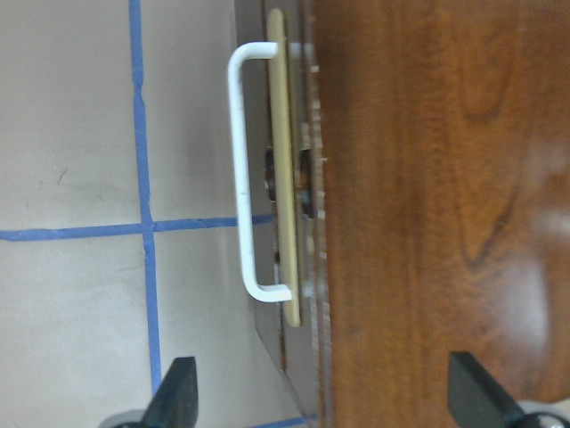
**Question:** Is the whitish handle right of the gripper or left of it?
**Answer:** Easy: left.

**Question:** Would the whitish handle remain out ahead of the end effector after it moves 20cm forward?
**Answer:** No.

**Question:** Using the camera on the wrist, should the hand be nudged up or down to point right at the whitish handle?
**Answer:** Nudge it up.

